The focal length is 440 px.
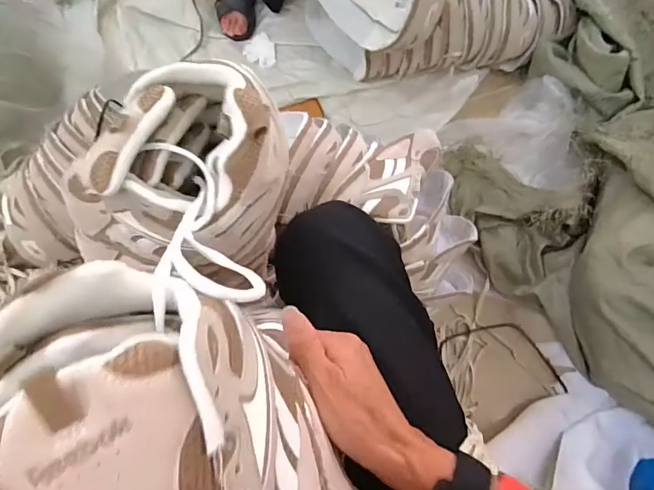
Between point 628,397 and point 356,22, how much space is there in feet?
2.556

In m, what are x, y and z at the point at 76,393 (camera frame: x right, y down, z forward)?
(-0.087, 0.052, 0.159)

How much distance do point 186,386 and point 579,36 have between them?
36.22 inches

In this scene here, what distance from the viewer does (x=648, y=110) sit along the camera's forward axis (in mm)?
780

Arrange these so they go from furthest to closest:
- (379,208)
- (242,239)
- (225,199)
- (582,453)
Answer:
(582,453)
(379,208)
(242,239)
(225,199)

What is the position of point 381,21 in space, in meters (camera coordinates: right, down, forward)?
(0.103, -0.418, 0.808)

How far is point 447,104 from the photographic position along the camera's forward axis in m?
0.922

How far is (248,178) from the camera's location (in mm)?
304

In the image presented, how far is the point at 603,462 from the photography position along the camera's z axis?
676 mm

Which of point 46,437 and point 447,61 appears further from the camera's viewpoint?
point 447,61

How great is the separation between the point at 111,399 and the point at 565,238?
0.799 m

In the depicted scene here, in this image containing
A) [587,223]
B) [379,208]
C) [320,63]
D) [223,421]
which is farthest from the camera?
[320,63]

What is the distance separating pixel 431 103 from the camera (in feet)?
3.036

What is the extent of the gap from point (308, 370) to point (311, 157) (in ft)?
1.354

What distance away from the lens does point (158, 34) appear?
106.1 centimetres

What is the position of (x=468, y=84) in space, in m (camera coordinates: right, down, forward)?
(0.315, -0.357, 0.954)

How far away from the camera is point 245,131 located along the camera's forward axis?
11.60 inches

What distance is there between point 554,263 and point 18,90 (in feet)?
3.613

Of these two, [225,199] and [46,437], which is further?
[225,199]

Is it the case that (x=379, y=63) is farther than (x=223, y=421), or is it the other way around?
(x=379, y=63)

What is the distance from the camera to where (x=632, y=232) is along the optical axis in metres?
0.617

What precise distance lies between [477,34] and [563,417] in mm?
719

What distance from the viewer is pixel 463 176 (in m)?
0.838
